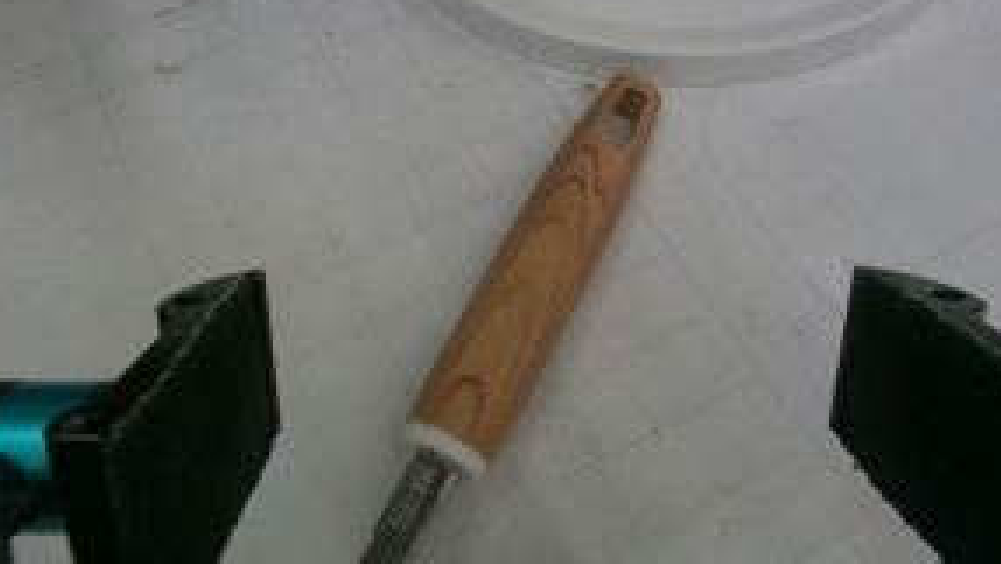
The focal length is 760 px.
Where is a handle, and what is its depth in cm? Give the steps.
Position in the image: (519, 310)
Edges: (500, 247), (584, 291)
Span in pixels = √((584 − 500)² + (291 − 247)²) = 95 px
True span ≈ 2.2 cm
Depth = focal length × true span ÷ span in pixels = 760 × 2.2 ÷ 95 = 17.6 cm
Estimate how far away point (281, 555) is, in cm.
16.7
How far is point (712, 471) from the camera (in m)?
0.17
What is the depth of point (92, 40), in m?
0.25
